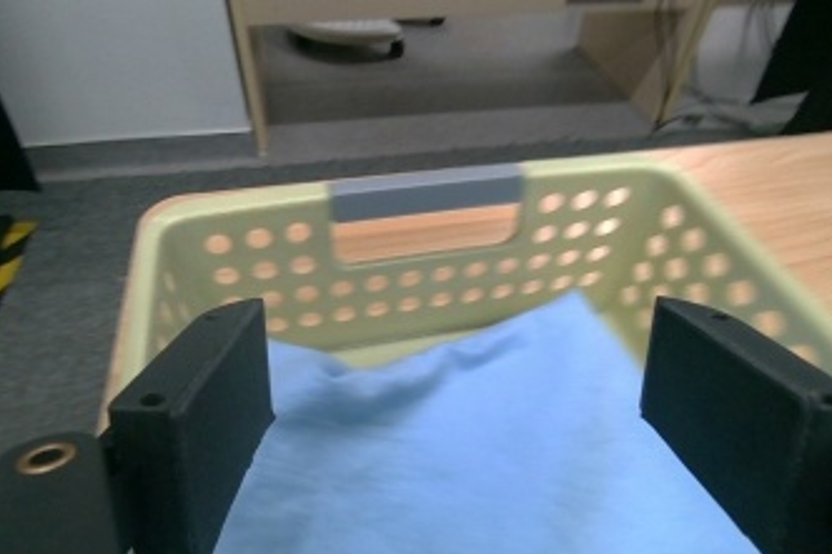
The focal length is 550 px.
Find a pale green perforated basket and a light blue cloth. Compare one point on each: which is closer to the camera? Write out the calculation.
Pale green perforated basket: pixel (625, 236), depth: about 24.8 cm
Light blue cloth: pixel (532, 472), depth: about 17.6 cm
Depths: 17.6 < 24.8
Answer: light blue cloth
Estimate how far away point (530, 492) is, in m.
0.173
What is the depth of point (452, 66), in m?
1.861
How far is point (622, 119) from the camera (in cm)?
164.8
